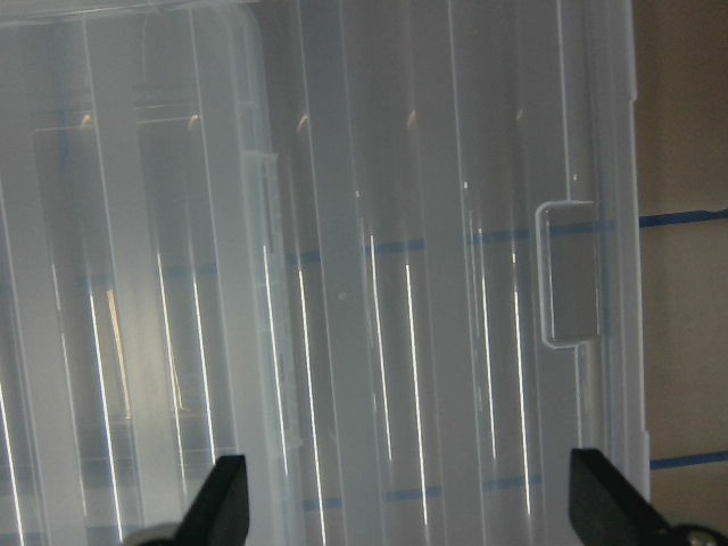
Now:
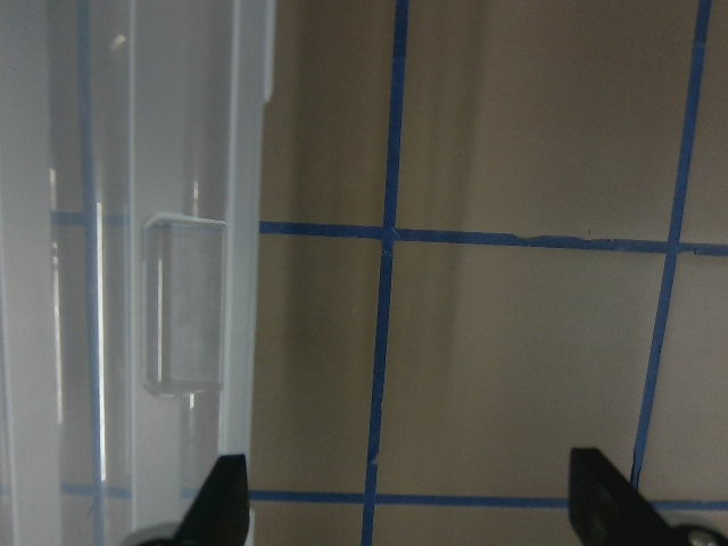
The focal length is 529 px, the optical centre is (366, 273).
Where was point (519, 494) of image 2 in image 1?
out of view
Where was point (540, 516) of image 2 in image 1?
out of view
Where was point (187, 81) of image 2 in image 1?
[418, 124]
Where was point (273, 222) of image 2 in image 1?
[500, 231]
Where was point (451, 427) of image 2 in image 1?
[675, 391]
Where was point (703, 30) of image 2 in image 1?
out of view
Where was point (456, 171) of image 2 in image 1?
[650, 163]
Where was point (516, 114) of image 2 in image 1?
[693, 109]
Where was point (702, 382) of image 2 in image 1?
out of view
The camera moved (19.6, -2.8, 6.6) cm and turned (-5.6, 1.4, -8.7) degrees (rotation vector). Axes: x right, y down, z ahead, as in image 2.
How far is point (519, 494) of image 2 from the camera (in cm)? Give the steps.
In image 1: out of view, so can't triangulate
Estimated depth ≈ 47.7 cm
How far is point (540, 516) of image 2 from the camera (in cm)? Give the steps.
In image 1: out of view, so can't triangulate
Estimated depth ≈ 48.3 cm
